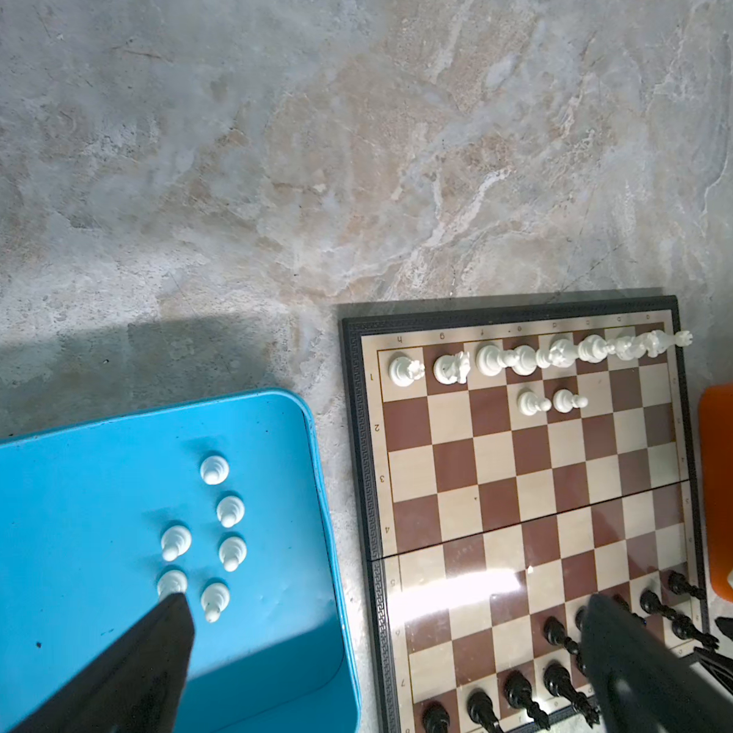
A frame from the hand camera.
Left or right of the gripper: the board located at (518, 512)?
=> Right, I think.
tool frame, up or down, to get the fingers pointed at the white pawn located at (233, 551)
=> The gripper should go down.
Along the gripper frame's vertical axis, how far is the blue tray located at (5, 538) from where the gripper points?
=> Move the gripper 8.2 cm down.
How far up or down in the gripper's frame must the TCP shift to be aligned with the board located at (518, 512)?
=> Shift 12.7 cm down.
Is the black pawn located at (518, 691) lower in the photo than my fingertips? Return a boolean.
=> True.
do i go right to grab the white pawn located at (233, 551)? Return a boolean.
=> False
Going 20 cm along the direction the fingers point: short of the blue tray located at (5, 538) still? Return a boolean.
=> False
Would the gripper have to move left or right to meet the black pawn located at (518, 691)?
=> Pretty sure it's right.
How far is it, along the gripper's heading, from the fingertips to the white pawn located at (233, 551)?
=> Close to 11.5 cm.
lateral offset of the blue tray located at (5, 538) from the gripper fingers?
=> 20.1 cm left, approximately.
